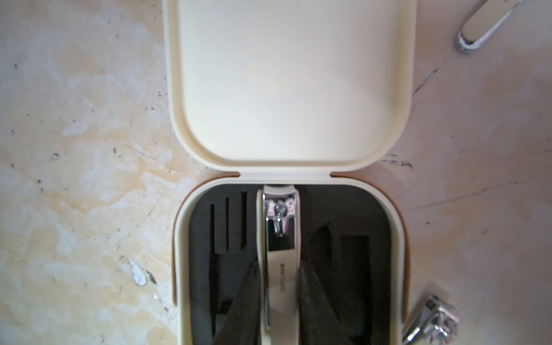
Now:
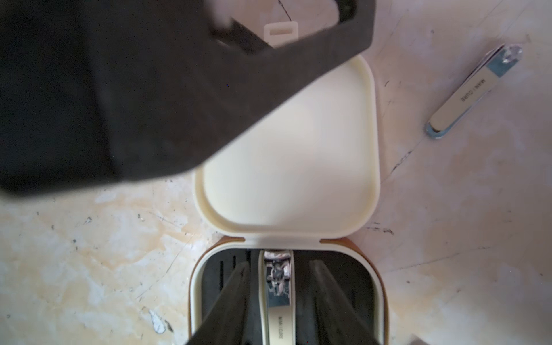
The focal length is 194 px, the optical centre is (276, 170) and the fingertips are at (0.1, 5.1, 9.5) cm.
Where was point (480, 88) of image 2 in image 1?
out of view
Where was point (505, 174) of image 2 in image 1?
[547, 96]
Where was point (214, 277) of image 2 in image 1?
[203, 223]
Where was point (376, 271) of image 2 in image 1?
[396, 207]
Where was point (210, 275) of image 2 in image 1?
[198, 220]
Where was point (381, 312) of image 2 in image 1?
[401, 254]
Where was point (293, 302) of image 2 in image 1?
[298, 246]
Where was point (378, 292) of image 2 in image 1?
[398, 232]
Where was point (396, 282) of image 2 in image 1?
[413, 223]
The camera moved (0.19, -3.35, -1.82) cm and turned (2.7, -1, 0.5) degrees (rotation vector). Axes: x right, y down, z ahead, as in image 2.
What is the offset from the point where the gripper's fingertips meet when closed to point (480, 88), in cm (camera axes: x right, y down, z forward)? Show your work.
Same point in image 1: out of view, so can't triangulate
Depth ≈ 11.3 cm
Right of the camera ≈ 12.0 cm
Down from the camera ≈ -4.4 cm
From the fingertips = (right, down, depth) - fingertips = (12.0, -4.4, 11.3) - (0.1, 5.1, 9.5) = (11.9, -9.5, 1.8) cm
Would closing now pinch that exact spot? no
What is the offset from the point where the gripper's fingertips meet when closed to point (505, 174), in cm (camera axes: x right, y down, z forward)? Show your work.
Same point in image 1: (547, 96)
Lens distortion: small
Corrected for the turn = (547, 96) rotated by (-2.7, 1, -0.5) degrees = (552, 102)
Disparity in y = 102 - 174 = -72 px
Pixels from centre = 102 - 170 = -68 px
Depth = (focal length × move down - pixels from centre × move ahead) / disparity = (194 × (-3.35) - (-68) × (-1.82)) / (-72) = (-649.9 - 123.76) / (-72) = -773.66 / (-72) = 10.7 cm
Right of the camera = (x - centre x) × depth / focal length = (505 - 276) × 10.7 / 194 = 12.6 cm
Down from the camera = (y - centre y) × depth / focal length = (174 - 170) × 10.7 / 194 = 0.2 cm
From the fingertips = (right, down, depth) - fingertips = (12.6, 0.2, 10.7) - (0.1, 5.1, 9.5) = (12.5, -4.9, 1.2) cm
Would closing now pinch that exact spot? no
